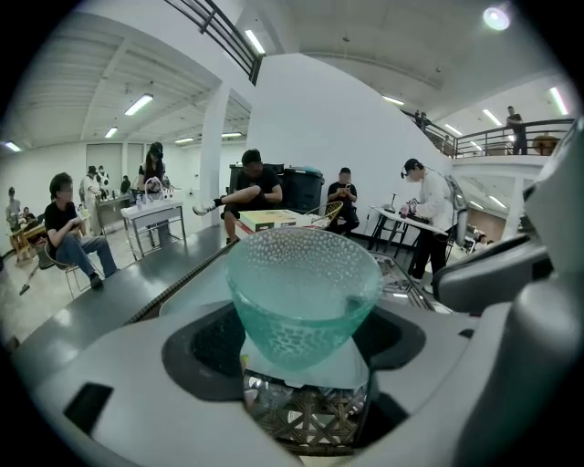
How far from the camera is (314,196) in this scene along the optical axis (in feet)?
5.938

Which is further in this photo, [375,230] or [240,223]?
[375,230]

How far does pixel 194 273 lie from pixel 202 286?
0.180 feet

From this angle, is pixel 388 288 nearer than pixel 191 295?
No

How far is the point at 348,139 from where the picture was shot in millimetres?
2063

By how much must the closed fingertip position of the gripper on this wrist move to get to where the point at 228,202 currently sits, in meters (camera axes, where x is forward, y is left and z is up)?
(1.003, 0.572, 0.326)

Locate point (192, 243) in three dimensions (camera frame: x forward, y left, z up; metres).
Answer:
(1.648, 1.400, -0.132)

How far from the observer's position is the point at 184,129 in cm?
338.3

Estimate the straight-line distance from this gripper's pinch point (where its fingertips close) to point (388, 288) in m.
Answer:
0.361

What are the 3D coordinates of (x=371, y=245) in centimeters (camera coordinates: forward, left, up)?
(166.2, -101.9, -16.1)

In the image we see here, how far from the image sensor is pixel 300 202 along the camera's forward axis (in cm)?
186.0

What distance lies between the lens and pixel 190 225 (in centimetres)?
249.3

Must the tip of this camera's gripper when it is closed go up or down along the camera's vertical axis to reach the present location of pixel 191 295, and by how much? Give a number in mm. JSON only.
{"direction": "down", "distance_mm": 67}

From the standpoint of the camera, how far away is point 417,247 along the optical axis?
1.170m

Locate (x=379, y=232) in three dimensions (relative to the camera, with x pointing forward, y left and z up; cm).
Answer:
(155.6, -105.8, 1.7)

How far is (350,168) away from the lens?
221.7cm

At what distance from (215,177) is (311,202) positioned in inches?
61.22

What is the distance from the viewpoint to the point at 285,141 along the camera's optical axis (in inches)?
90.79

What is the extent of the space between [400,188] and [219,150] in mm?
3194

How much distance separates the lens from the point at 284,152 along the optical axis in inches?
93.56

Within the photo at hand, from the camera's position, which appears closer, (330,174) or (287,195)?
(287,195)

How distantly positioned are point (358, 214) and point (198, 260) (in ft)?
8.558

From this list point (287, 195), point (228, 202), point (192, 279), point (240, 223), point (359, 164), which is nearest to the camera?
point (192, 279)

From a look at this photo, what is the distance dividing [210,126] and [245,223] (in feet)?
7.282

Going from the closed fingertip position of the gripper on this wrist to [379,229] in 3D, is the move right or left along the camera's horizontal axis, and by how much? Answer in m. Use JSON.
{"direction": "right", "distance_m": 1.046}

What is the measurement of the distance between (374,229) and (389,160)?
4.344 ft

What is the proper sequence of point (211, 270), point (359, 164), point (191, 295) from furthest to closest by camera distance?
point (359, 164) > point (211, 270) > point (191, 295)
